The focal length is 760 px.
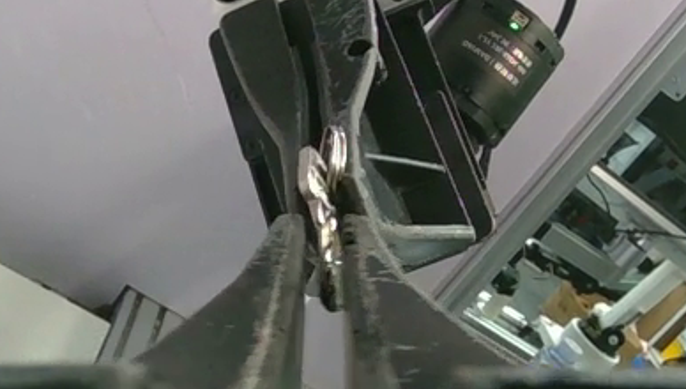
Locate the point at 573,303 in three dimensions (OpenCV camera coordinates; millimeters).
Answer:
(460, 215, 1542)

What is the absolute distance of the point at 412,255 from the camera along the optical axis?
205mm

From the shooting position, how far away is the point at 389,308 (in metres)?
0.10

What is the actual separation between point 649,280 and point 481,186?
127.4cm

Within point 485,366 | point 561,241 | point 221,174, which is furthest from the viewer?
point 561,241

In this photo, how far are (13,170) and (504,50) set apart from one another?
631 mm

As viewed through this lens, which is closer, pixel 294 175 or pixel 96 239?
pixel 294 175

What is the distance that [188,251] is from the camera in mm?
844

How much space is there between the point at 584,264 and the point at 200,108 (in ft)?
1.79

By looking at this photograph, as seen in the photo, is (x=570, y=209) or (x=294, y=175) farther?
(x=570, y=209)

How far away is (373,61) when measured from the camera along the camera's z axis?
220mm

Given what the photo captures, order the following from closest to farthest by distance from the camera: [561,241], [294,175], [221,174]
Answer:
[294,175], [221,174], [561,241]

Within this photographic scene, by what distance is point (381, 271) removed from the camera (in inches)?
4.36

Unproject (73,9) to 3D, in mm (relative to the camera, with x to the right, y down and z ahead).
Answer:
(-263, -180, 723)

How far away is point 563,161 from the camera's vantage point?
795 mm

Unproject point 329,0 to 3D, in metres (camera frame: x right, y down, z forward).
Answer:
(-0.004, -0.063, 0.241)

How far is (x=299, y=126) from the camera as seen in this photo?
20.3 cm

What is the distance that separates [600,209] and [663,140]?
13.6 centimetres

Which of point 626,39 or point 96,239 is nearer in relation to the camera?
point 626,39

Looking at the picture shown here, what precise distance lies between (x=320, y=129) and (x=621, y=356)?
4.699ft

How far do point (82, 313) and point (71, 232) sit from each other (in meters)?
0.10

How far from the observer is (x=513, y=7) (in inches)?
12.57

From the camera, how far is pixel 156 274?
0.85 metres
